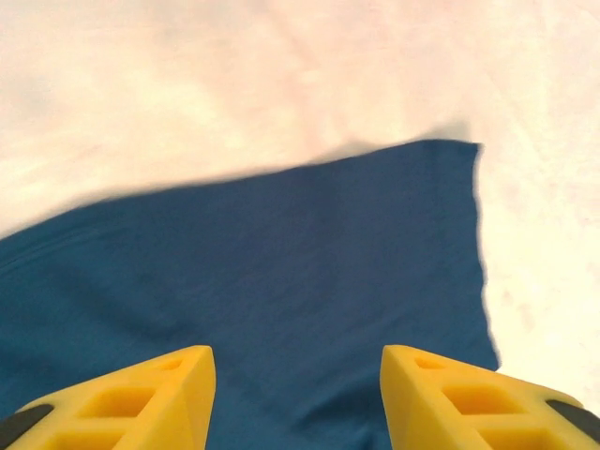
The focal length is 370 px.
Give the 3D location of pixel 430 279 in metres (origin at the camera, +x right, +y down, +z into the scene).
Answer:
(0.085, 0.034, 0.230)

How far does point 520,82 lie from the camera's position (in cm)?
23.3

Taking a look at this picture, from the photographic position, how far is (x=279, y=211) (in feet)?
0.64

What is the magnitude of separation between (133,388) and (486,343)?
245mm

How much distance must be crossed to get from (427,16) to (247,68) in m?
0.11

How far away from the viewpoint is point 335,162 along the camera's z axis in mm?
201

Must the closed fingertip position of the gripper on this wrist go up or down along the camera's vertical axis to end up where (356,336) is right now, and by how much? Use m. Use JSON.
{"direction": "down", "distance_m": 0.030}

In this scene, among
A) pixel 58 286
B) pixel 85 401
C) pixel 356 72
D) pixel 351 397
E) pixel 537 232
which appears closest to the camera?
pixel 85 401

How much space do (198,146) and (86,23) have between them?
0.229 ft

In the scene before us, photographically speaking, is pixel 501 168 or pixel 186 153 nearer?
pixel 186 153

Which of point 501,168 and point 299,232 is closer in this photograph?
point 299,232

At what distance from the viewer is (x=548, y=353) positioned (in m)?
0.27

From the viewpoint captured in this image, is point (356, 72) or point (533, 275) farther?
point (533, 275)

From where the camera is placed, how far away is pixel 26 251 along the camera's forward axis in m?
0.16

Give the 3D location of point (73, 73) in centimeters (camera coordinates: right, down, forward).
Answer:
(-9.8, -6.7, 16.1)

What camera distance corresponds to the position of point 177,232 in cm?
18.1

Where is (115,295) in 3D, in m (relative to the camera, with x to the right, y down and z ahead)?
(-0.086, 0.033, 0.176)

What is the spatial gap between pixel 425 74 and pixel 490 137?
0.06 m

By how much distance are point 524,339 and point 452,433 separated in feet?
0.84

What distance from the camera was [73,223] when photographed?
167mm

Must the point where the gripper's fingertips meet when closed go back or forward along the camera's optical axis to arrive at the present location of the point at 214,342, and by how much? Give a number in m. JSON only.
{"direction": "forward", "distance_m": 0.100}

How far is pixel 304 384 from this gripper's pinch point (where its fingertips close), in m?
0.13

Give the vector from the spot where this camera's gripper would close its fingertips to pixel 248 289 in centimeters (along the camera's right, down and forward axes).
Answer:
(-2.5, -0.2, 10.2)

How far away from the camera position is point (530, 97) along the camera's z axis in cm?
23.7

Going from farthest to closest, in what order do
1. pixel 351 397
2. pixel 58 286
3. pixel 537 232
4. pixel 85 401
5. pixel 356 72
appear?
1. pixel 537 232
2. pixel 351 397
3. pixel 356 72
4. pixel 58 286
5. pixel 85 401

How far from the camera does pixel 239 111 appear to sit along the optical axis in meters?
0.18

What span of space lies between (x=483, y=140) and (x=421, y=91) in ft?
0.18
